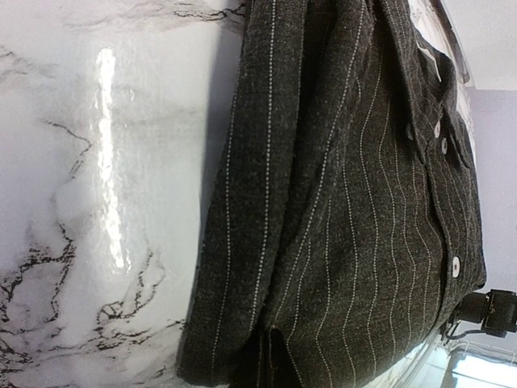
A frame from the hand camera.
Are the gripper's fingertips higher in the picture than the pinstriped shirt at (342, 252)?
No.
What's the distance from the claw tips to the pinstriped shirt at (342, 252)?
Looks like 1.8 inches.
